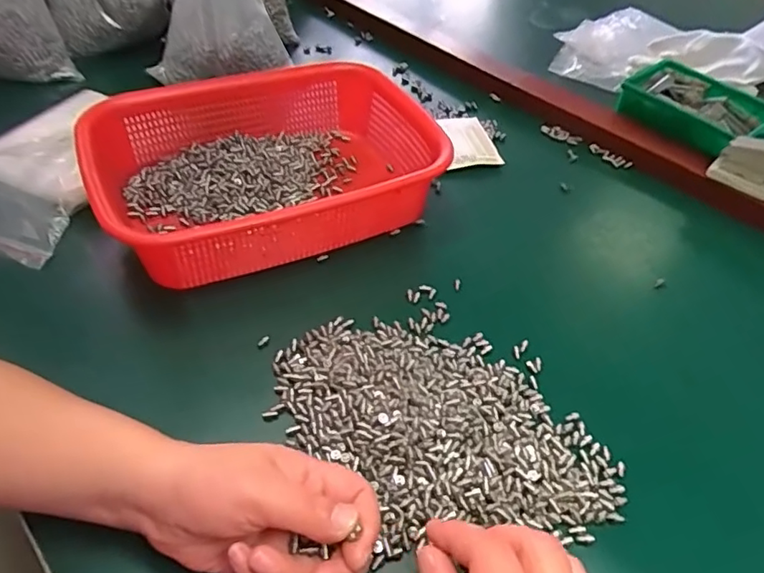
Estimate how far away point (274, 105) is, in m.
0.47
